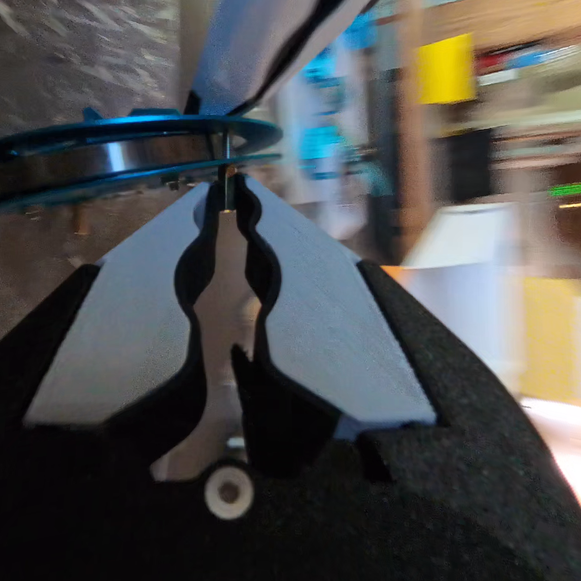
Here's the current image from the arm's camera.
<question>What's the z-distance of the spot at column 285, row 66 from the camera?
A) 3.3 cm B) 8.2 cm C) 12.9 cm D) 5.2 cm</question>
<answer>C</answer>
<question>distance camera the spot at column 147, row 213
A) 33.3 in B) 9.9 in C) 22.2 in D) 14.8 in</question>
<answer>B</answer>
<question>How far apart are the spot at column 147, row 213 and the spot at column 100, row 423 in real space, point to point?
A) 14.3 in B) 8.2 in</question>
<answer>B</answer>
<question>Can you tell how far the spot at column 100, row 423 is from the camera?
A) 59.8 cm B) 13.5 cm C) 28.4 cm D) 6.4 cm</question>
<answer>D</answer>
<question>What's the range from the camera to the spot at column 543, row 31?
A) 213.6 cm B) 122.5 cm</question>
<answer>A</answer>
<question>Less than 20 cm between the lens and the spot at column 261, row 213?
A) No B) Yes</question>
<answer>B</answer>
